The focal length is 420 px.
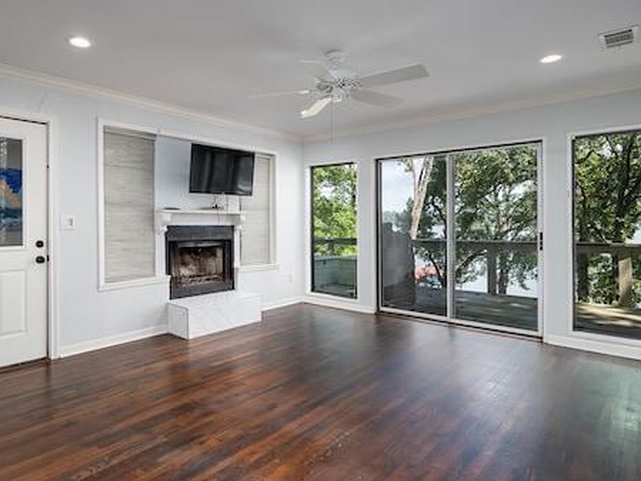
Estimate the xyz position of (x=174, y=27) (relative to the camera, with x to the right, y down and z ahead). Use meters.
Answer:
(-0.98, -1.44, 2.67)

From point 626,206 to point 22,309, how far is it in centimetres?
575

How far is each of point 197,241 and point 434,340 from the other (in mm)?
2962

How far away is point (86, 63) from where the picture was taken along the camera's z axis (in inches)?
126

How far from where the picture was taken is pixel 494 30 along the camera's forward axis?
117 inches

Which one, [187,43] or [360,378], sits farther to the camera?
[360,378]

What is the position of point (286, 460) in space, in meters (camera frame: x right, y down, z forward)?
(-0.20, 1.18, 2.37)

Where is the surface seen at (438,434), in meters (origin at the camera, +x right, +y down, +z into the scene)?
(0.70, 1.17, 2.75)

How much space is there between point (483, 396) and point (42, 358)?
3.74 metres

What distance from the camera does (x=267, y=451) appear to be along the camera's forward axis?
2.44 metres

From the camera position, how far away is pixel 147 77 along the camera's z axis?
11.8 feet

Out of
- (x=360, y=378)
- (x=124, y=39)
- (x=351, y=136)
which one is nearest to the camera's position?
(x=124, y=39)

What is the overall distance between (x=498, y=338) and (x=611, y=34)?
10.0 feet

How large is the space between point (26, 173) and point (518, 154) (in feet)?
16.7

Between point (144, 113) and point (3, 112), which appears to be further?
point (144, 113)

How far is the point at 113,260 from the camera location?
13.9ft

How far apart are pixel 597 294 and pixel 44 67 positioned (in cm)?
567

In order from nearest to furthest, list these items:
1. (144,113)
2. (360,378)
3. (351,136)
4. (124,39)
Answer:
(124,39)
(360,378)
(144,113)
(351,136)

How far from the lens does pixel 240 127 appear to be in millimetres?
5463

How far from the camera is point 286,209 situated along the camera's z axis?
20.7 feet

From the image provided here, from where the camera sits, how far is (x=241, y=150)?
5390mm

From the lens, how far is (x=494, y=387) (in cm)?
353

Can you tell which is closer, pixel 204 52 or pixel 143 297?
pixel 204 52
